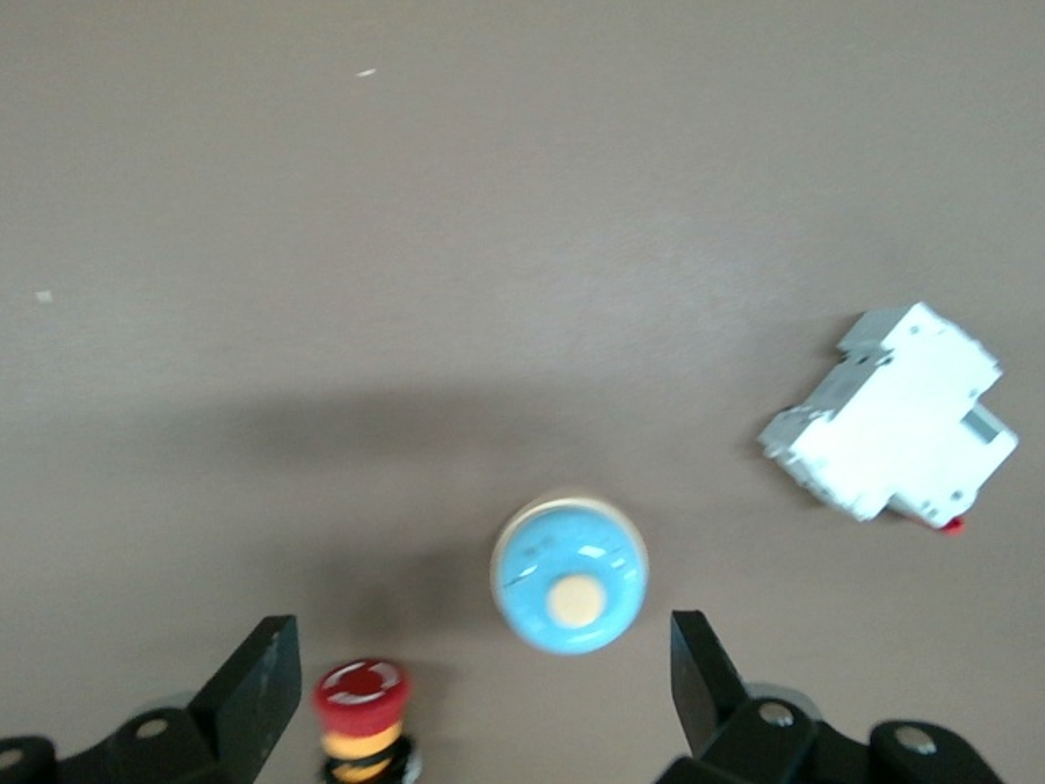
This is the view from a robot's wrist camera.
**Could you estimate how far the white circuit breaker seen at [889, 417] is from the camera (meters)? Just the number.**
0.237

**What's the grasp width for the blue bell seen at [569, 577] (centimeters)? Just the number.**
6.2

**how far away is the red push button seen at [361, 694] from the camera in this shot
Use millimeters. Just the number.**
253

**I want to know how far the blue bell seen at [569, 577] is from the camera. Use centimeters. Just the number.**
23.5

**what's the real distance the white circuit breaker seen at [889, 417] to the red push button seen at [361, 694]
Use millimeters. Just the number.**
233

